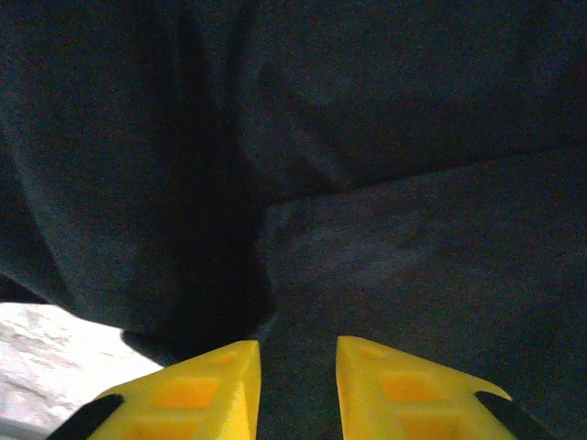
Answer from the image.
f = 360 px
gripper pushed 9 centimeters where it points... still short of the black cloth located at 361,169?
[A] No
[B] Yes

A

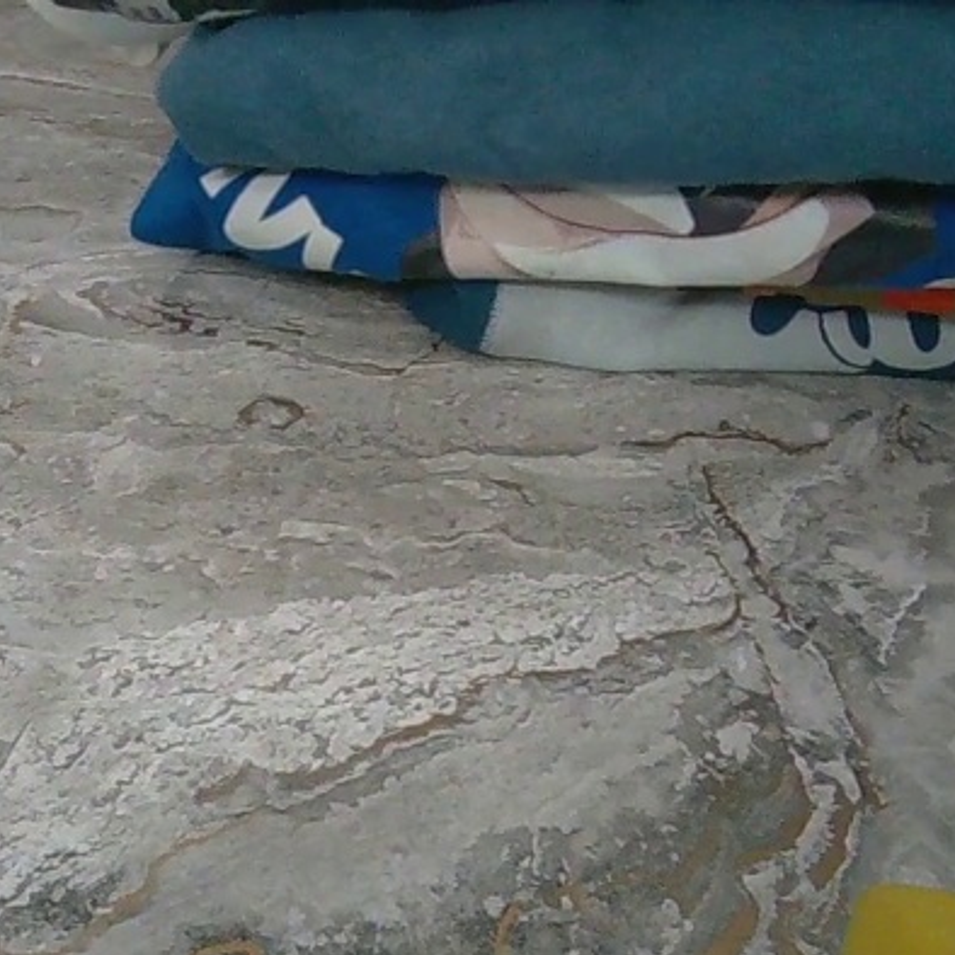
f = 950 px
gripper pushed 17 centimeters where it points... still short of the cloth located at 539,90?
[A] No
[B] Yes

A

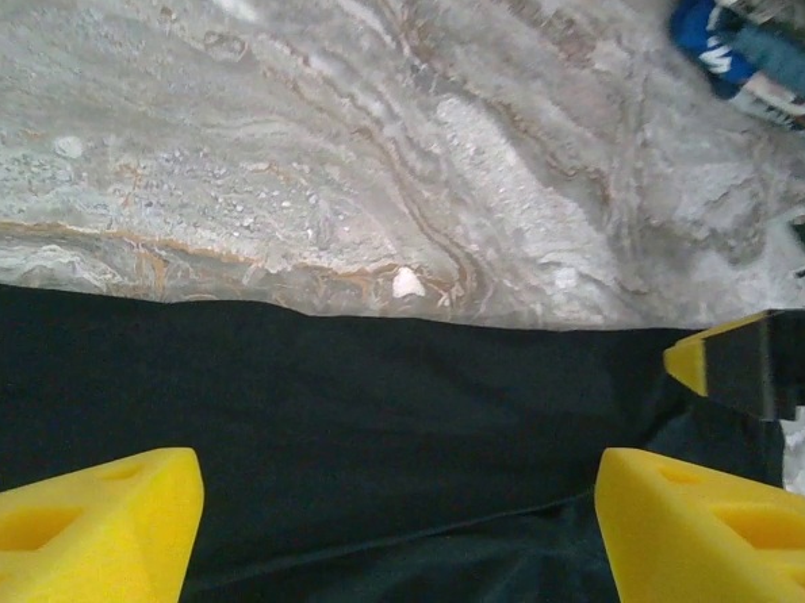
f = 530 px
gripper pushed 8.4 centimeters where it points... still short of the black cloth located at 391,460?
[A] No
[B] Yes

B

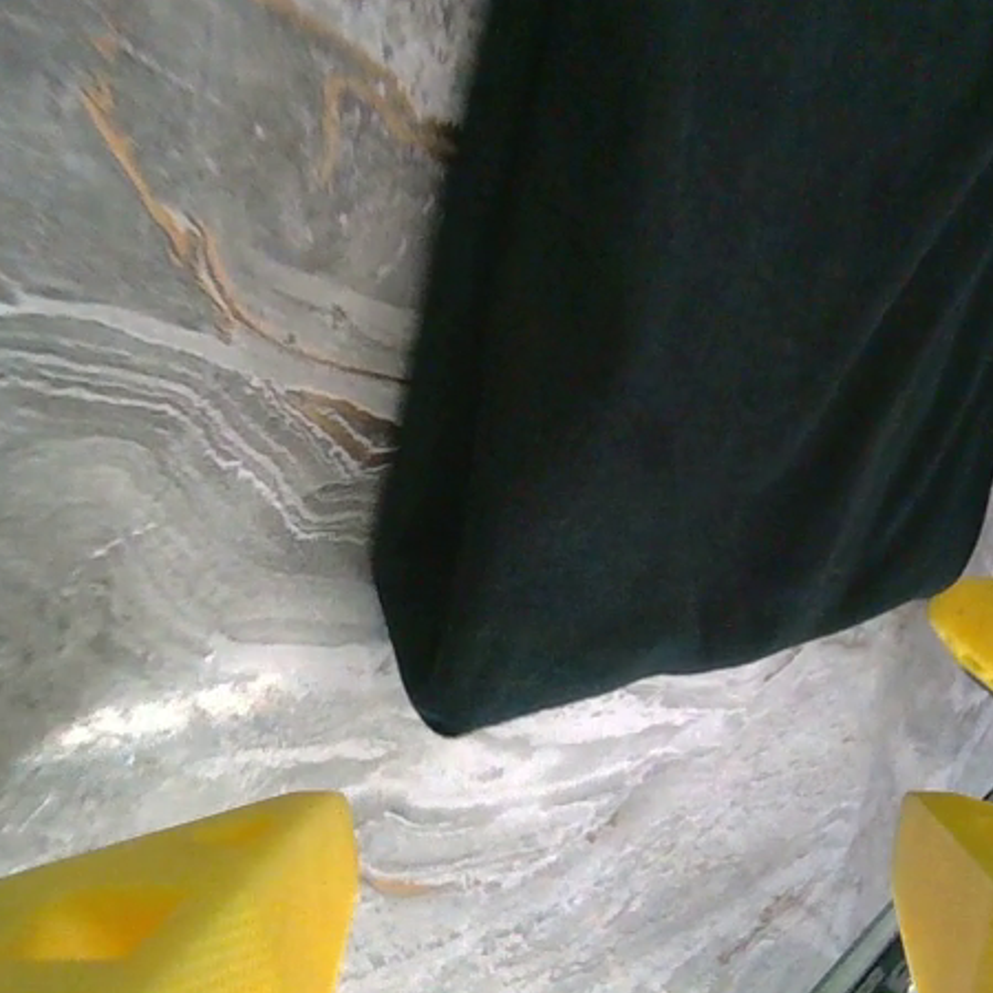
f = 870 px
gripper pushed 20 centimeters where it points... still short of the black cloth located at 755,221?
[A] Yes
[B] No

B

